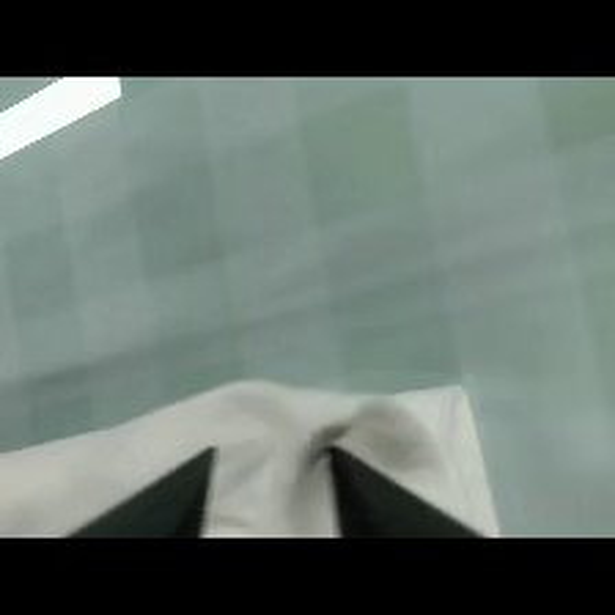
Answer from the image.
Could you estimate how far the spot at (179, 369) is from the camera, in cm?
25.4 centimeters

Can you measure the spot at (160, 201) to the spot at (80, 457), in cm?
11.5 centimeters

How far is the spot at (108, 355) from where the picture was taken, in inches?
10.7 inches

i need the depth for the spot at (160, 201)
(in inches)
10.3 inches

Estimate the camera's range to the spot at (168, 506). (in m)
0.147 meters

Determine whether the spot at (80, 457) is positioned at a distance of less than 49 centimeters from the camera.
yep

